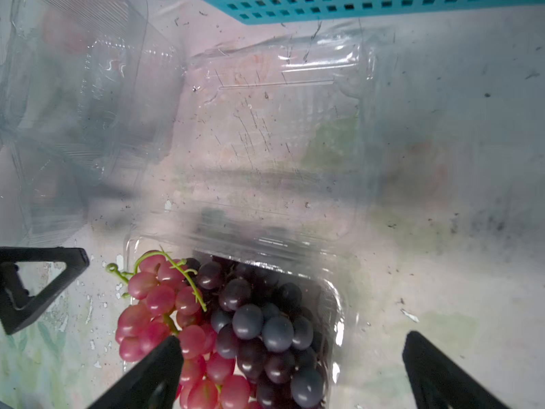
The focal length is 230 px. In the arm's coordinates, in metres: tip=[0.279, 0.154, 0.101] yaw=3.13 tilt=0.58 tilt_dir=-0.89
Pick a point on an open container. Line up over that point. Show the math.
Open container: at (336, 307)
Where the gripper would land: (330, 278)
Offset right in the image: about 0.004 m
Offset up in the image: about -0.021 m
Image right, in the arm's axes = (cos(yaw), sin(yaw)) = (cos(3.13), sin(3.13)) = (-1.000, 0.012)
Image up, in the arm's axes = (-sin(yaw), cos(yaw)) = (-0.012, -1.000)
Move = offset right * image right + offset up * image up = 0.004 * (-1.000, 0.012) + (-0.021) * (-0.012, -1.000) = (-0.004, 0.021) m
New position = tip + move = (0.279, 0.154) + (-0.004, 0.021) = (0.275, 0.175) m
Length of the move = sqrt((-0.004)^2 + 0.021^2) = 0.021 m
Lined up before moving (within 0.02 m)? 0.021 >= 0.02, so no
